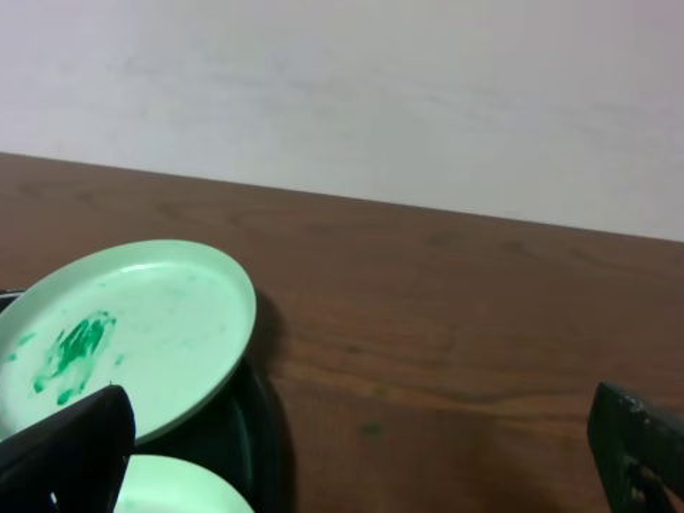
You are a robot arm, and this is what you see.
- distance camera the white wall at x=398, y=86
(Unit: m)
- ~0.540 m.
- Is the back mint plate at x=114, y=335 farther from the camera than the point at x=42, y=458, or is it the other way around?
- The back mint plate at x=114, y=335.
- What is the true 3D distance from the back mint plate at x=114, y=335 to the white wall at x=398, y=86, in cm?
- ~40.1 cm.
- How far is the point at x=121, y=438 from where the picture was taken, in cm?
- ~8.3 cm.
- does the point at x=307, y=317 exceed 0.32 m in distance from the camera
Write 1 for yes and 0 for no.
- 1
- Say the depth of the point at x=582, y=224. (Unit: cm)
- ~57.2 cm.
